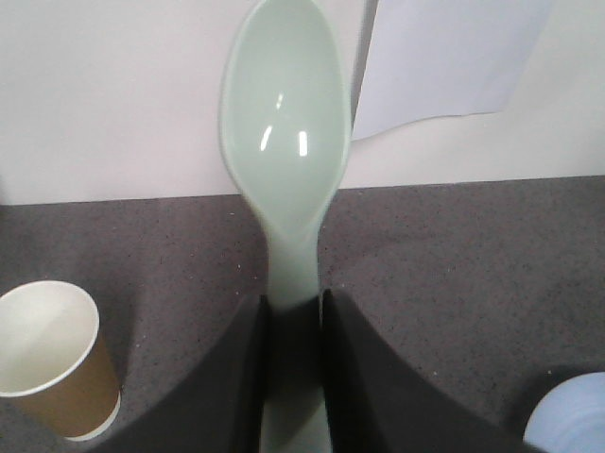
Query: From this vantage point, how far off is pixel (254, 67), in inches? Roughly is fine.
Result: 5 in
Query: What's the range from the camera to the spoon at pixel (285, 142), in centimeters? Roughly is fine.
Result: 13 cm
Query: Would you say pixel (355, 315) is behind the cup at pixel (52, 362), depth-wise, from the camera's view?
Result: no
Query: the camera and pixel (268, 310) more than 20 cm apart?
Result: no
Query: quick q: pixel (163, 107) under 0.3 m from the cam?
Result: no
